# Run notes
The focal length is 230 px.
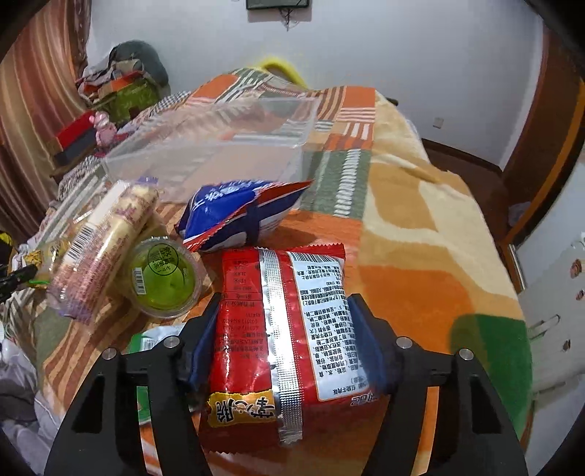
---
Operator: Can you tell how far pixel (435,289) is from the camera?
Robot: 14.8 centimeters.
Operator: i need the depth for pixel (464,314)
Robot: 12.8 centimeters.
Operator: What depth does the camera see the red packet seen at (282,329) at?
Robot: 8.9 centimeters.
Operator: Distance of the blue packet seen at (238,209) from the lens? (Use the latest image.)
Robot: 12.9 centimeters.
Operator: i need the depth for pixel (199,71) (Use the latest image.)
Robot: 124.6 centimeters.
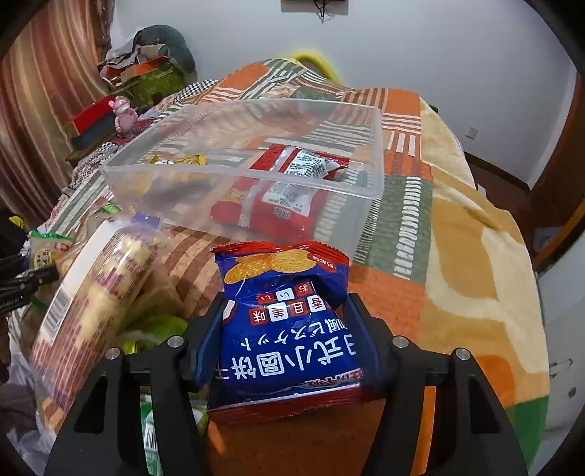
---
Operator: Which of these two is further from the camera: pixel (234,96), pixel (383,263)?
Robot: Pixel (234,96).
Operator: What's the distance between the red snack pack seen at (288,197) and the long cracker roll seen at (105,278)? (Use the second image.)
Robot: 10.7 centimeters.
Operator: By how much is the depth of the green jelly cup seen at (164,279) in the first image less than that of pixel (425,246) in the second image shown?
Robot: 2.6 centimeters.
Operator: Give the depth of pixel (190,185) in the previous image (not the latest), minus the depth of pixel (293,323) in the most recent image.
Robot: 13.3 centimeters.
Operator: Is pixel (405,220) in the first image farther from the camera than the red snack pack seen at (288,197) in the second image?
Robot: Yes.
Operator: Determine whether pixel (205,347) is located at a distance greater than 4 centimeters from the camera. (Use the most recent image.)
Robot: Yes.
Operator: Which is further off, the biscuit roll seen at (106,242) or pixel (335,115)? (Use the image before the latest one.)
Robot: Pixel (335,115).
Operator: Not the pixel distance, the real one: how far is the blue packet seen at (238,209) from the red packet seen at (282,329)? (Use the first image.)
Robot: 7.4 centimeters.
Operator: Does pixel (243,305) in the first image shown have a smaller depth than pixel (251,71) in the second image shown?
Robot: Yes.
